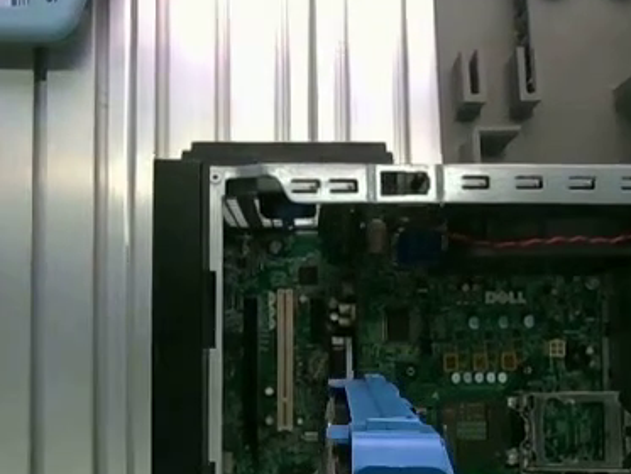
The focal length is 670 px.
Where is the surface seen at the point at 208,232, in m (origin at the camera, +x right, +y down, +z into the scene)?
(-0.042, -0.001, 0.272)

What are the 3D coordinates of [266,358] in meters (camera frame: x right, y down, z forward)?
(-0.030, 0.075, 0.411)

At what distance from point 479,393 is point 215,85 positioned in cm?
26.6

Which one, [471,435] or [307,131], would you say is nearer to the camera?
[471,435]

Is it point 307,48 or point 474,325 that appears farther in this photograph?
point 307,48

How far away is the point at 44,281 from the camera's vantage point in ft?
1.444

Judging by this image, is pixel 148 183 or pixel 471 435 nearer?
pixel 471 435

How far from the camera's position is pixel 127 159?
453 mm

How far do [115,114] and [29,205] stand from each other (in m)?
0.082

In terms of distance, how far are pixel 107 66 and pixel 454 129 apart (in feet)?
0.771

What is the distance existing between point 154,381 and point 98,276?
201mm

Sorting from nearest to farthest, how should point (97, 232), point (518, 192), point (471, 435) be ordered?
point (518, 192)
point (471, 435)
point (97, 232)

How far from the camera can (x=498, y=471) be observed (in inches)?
15.94

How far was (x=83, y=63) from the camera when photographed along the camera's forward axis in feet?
1.520

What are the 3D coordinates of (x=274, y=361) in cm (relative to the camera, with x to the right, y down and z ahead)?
(-2.5, 7.7, 41.1)

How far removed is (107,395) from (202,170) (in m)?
0.219

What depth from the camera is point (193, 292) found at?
0.869 ft

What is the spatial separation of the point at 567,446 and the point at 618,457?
3.2 centimetres

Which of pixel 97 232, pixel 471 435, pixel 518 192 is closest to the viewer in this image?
pixel 518 192

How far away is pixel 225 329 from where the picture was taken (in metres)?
0.416

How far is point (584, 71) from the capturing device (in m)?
0.455

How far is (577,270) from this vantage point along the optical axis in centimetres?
39.0

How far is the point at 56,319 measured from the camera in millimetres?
436
